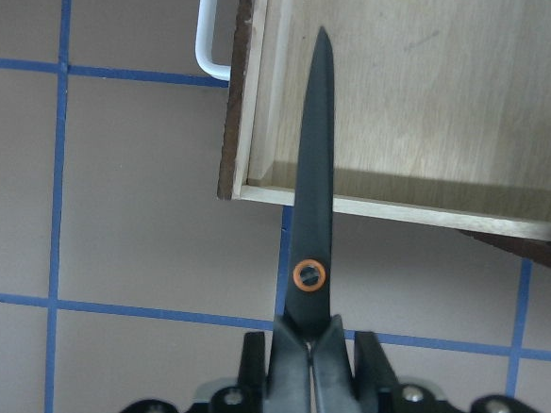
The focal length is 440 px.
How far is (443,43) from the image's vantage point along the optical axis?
0.300 m

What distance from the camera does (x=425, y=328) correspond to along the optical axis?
0.440 m

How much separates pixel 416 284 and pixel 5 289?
0.430m

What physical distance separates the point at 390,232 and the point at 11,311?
40.7 centimetres

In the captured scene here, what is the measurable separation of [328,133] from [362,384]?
0.082 m

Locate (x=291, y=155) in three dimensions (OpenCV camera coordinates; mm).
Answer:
(12, -38, 325)

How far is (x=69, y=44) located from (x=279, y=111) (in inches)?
10.23

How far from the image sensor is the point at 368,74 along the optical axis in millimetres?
310

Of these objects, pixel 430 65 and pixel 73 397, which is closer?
pixel 430 65

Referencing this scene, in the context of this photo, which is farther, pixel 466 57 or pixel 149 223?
pixel 149 223

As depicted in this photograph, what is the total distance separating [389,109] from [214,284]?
0.250 meters

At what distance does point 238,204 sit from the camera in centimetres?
44.2

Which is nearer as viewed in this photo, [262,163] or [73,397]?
[262,163]

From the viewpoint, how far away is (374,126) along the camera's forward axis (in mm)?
312

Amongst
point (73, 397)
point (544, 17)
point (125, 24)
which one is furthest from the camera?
point (73, 397)

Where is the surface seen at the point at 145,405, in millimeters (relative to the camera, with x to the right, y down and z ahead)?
(-31, 48, 105)

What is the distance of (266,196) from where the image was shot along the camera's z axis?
11.08 inches

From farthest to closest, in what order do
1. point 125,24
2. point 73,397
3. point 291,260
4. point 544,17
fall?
point 73,397 → point 125,24 → point 544,17 → point 291,260

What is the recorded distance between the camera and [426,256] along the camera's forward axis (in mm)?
434

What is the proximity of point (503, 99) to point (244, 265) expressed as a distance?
0.275m

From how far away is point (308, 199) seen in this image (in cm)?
14.7

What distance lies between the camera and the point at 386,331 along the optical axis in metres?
0.443

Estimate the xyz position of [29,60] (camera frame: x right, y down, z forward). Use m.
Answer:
(-0.251, -0.149, 0.443)
